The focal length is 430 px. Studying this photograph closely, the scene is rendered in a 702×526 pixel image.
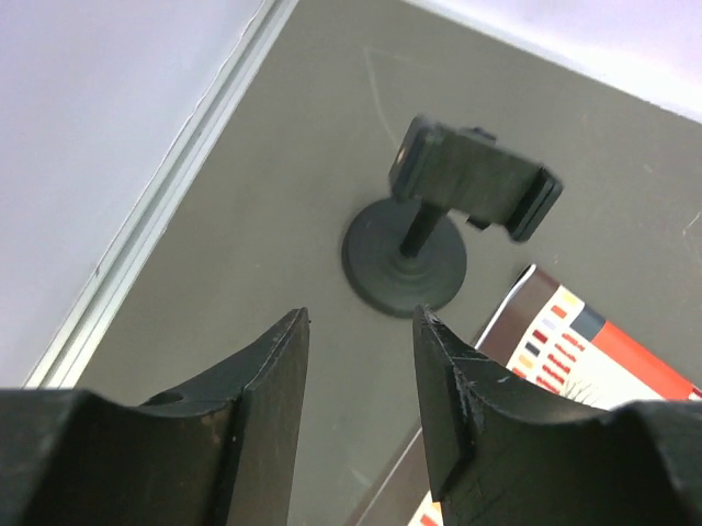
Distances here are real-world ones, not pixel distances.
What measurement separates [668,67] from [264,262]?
0.506 metres

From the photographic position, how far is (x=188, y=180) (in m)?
0.391

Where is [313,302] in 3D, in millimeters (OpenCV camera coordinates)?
(-37, 34, 368)

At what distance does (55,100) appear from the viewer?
27.9 centimetres

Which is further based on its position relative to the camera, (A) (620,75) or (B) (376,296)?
(A) (620,75)

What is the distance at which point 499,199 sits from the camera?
0.659 feet

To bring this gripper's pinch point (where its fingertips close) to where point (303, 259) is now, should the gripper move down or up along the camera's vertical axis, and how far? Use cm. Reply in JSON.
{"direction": "up", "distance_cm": 2.3}

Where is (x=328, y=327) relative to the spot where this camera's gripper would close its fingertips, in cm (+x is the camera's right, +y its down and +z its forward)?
(-2.5, 3.4, 21.4)

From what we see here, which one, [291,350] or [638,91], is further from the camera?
[638,91]

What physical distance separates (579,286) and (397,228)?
0.614 feet

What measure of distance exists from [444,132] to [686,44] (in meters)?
0.457

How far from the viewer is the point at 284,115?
422 millimetres

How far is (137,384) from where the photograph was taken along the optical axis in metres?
0.330

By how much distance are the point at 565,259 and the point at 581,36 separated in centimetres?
27.7

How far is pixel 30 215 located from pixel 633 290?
51.4cm

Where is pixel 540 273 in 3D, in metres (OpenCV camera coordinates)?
(0.168, 0.009, 0.390)

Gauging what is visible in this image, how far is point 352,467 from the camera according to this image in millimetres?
331

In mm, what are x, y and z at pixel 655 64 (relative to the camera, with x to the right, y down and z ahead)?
(345, -231, 489)

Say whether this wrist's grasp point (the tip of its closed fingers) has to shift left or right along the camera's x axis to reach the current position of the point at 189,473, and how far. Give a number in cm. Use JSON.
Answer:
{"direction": "left", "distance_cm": 2.3}

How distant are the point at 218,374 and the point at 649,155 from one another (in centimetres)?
53.8

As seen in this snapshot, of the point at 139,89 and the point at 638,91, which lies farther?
the point at 638,91

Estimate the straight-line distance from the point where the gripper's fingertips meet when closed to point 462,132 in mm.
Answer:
99

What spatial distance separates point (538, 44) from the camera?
50.4cm

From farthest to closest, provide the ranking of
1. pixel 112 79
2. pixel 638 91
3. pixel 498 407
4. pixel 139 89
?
pixel 638 91
pixel 139 89
pixel 112 79
pixel 498 407

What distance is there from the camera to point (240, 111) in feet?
1.370

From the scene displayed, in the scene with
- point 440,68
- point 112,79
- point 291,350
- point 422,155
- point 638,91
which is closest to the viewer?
point 291,350

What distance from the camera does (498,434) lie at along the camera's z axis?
5.9 centimetres
